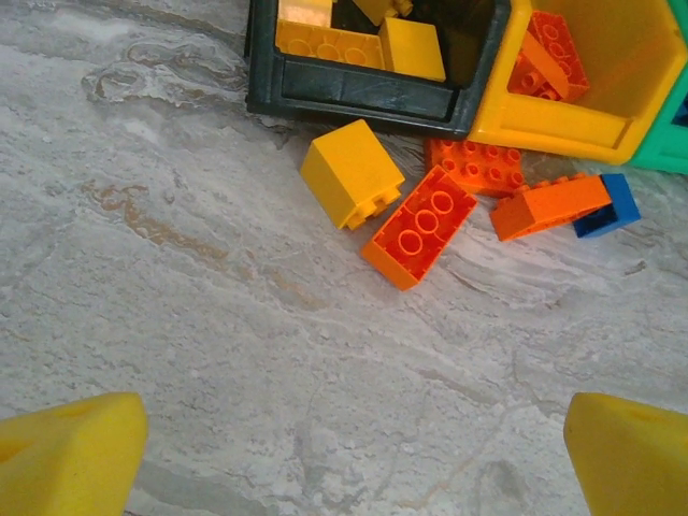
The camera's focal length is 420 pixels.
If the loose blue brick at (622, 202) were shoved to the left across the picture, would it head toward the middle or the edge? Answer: the middle
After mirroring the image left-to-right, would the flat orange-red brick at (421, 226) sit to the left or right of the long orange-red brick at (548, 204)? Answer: right
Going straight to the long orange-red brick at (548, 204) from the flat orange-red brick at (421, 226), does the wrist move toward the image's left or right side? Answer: right
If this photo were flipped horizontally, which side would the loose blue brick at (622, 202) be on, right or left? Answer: left
